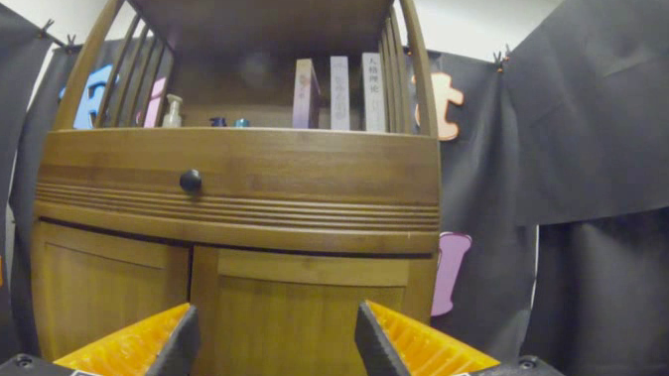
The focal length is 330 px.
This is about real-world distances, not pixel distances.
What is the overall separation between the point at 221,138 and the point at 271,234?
14.2cm

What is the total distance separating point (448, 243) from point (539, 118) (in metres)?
0.58

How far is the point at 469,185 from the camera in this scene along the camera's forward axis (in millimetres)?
960

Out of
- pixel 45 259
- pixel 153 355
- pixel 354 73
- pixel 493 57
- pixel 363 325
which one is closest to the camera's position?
pixel 153 355

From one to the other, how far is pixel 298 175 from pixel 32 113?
142.4cm

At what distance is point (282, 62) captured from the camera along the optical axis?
0.79 metres

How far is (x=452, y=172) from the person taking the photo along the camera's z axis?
0.96 metres

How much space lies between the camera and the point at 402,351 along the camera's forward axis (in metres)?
0.10

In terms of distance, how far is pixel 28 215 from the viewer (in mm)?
831

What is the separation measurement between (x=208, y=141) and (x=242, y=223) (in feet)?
0.39

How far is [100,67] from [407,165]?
1151mm

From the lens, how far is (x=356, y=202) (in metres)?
0.35

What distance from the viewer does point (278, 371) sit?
31.1cm

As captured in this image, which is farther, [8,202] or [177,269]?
[8,202]

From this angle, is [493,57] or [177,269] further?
[493,57]

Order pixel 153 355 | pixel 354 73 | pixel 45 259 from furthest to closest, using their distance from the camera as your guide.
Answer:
pixel 354 73, pixel 45 259, pixel 153 355

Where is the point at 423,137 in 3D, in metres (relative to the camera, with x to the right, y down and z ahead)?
(0.109, -0.068, 0.369)

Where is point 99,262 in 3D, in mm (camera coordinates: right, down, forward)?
(-298, 114, 319)

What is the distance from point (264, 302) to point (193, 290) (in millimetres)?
84

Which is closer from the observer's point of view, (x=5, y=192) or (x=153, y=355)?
(x=153, y=355)

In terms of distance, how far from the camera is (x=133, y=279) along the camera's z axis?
31.7cm

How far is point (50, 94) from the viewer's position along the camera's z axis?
922mm

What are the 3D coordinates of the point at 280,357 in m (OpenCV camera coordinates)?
(-0.053, 0.222, 0.314)
